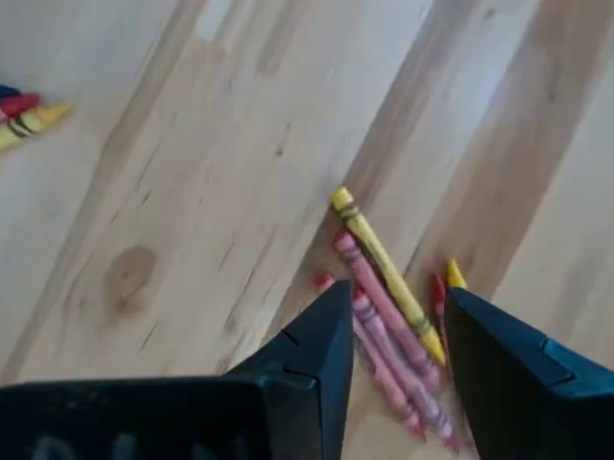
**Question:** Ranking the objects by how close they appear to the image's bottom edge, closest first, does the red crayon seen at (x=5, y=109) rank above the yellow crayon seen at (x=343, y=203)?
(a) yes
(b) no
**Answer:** (b)

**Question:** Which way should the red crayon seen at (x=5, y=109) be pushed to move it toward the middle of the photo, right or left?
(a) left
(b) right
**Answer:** (b)

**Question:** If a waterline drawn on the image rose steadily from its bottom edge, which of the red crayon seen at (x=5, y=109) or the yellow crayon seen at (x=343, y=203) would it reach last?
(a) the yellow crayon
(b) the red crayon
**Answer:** (b)

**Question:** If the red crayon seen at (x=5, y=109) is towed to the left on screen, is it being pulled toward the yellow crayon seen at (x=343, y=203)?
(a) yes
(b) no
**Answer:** (b)

